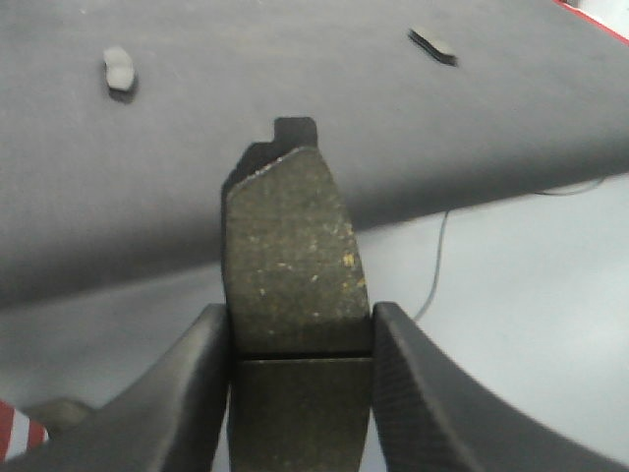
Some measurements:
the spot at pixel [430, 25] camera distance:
843 mm
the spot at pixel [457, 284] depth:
1489 mm
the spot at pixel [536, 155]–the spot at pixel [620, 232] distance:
1246 mm
